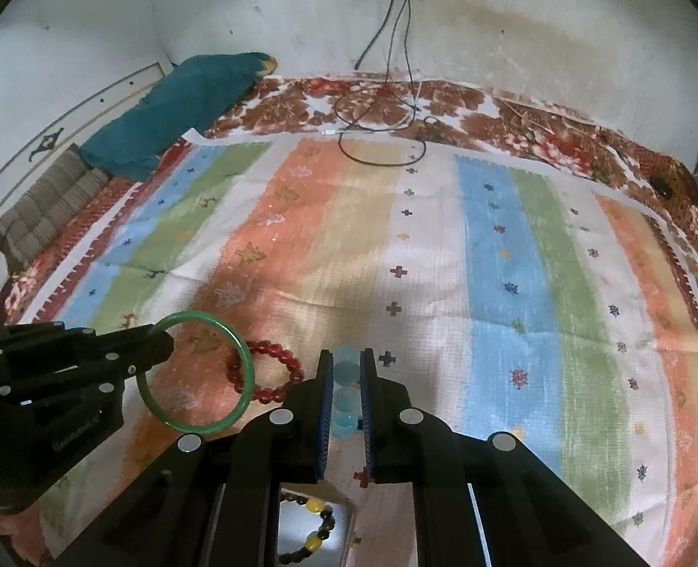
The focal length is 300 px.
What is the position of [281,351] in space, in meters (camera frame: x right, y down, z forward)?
(-0.067, 0.068, 0.288)

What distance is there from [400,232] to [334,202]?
0.378ft

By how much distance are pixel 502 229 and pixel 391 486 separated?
0.367 m

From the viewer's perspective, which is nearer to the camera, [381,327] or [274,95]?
[381,327]

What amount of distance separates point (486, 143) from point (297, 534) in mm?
746

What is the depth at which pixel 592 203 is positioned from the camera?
0.452m

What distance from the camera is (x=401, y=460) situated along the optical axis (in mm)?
66

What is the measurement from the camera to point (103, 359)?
99 mm

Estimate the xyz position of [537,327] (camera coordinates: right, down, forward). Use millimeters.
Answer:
(214, 49, 286)

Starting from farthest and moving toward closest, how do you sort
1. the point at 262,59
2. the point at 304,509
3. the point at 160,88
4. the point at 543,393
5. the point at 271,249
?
the point at 262,59, the point at 160,88, the point at 271,249, the point at 543,393, the point at 304,509

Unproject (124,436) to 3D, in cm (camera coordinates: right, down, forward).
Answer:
(-23.2, 15.5, 21.0)

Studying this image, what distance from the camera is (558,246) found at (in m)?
0.372

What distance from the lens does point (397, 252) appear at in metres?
0.368

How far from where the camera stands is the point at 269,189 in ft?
1.521

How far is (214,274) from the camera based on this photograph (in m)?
0.352

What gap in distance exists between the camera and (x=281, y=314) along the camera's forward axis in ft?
1.038

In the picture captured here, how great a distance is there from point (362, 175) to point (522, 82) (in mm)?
660

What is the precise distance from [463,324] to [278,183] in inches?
14.52

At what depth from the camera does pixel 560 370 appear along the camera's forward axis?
252mm

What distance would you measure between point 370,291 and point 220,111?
73.7cm

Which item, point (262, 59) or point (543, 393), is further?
point (262, 59)

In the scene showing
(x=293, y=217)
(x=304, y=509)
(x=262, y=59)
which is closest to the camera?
(x=304, y=509)

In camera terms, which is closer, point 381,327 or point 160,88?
point 381,327
